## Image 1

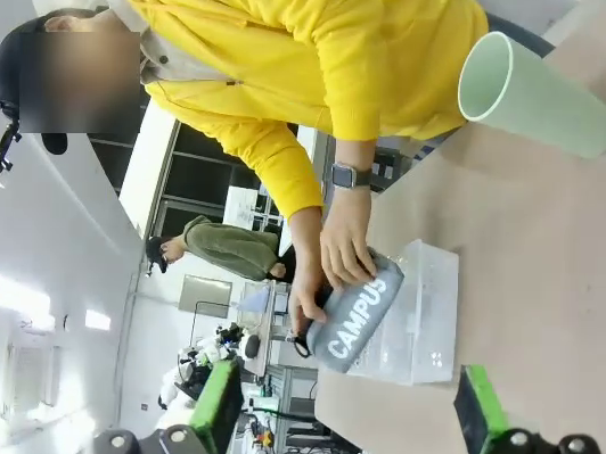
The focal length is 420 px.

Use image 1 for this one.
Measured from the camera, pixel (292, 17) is 20.0 in away.
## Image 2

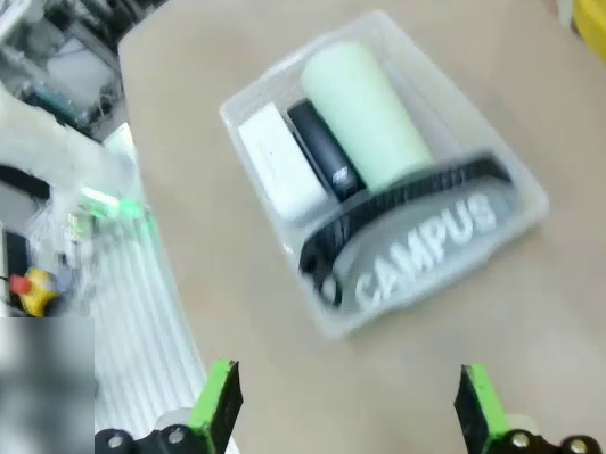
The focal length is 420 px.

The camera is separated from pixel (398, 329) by 14.6 in.
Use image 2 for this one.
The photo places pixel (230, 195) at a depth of 20.8 in.
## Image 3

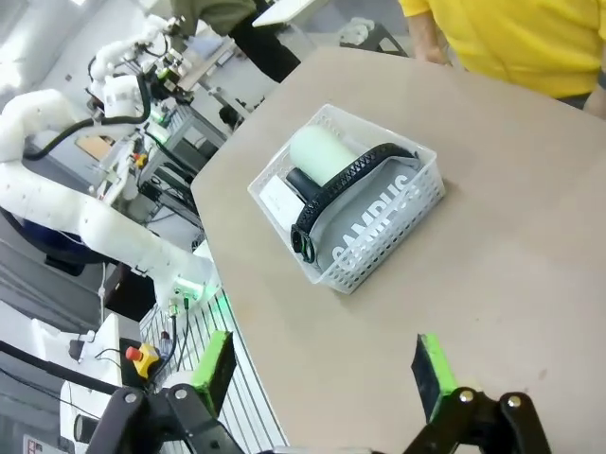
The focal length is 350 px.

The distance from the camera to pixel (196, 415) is 3.4 in.
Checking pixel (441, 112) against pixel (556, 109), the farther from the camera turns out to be pixel (441, 112).
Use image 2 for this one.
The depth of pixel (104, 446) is 3.3 in.
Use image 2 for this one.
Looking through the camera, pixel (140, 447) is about 3.5 in away.
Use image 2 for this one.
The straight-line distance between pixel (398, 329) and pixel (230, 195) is 10.9 in.
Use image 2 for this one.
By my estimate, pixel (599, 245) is 11.7 in from the camera.
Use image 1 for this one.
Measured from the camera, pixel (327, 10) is 19.4 in away.
